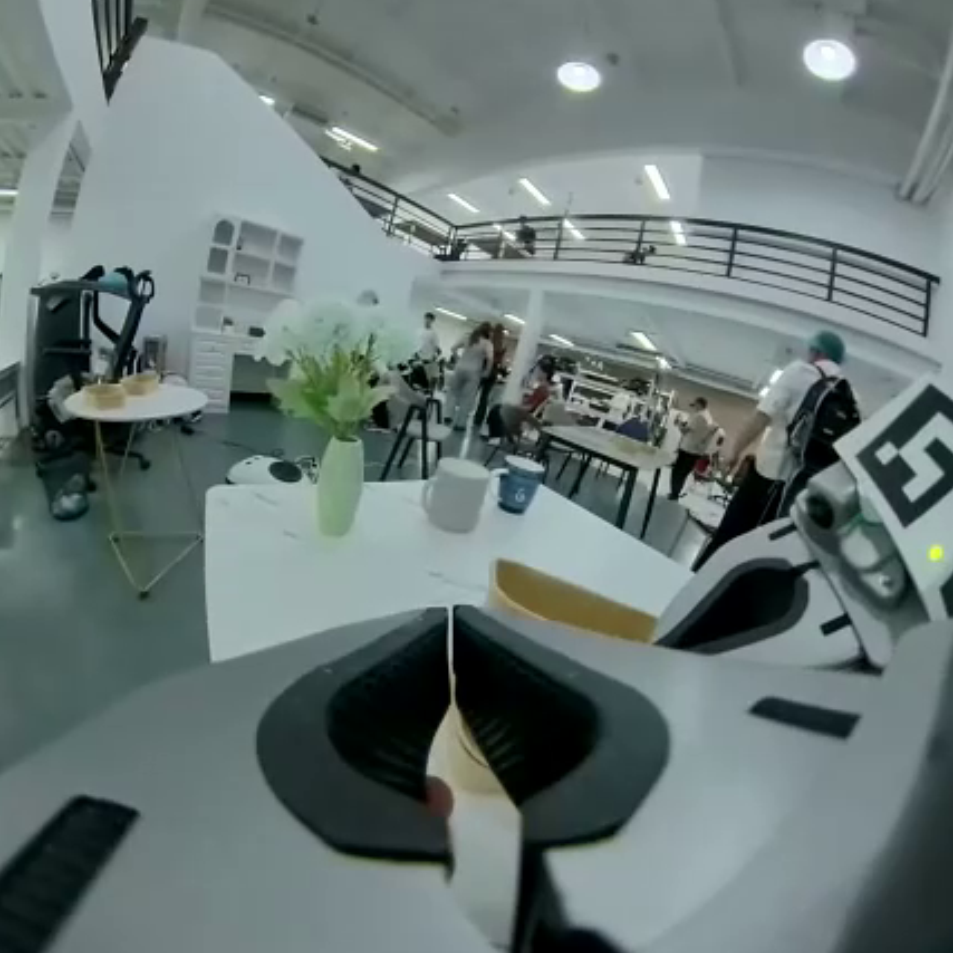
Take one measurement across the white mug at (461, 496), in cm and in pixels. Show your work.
Physical size ~ 9.4 cm
Opposite edges: (424, 484), (484, 504)
Apparent size = sqrt((484 - 424)**2 + (504 - 484)**2) = 63 px
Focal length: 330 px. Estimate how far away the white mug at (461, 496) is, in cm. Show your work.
Distance from the camera = focal length * physical size / apparent size = 330 * 9.4 / 63 = 49.2 cm
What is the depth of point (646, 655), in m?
0.059
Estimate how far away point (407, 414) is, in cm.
221.7
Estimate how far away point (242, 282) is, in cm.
280.2
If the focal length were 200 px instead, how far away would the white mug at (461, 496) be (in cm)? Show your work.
Distance from the camera = focal length * physical size / apparent size = 200 * 9.4 / 63 = 29.8 cm
